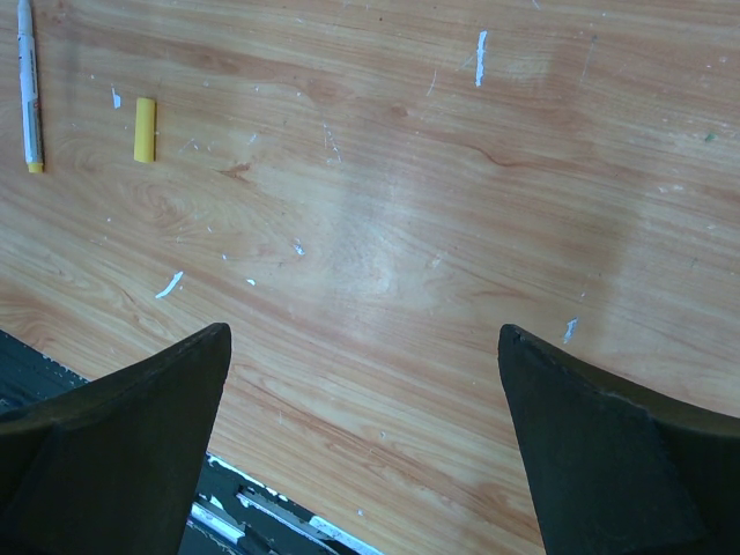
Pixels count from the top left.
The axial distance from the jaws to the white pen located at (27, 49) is 264 mm.
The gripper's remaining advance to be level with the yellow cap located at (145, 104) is 198 mm.
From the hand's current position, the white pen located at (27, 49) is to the left.
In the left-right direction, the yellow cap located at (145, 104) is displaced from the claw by 142 mm left.
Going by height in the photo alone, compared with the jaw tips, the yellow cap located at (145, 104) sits higher.
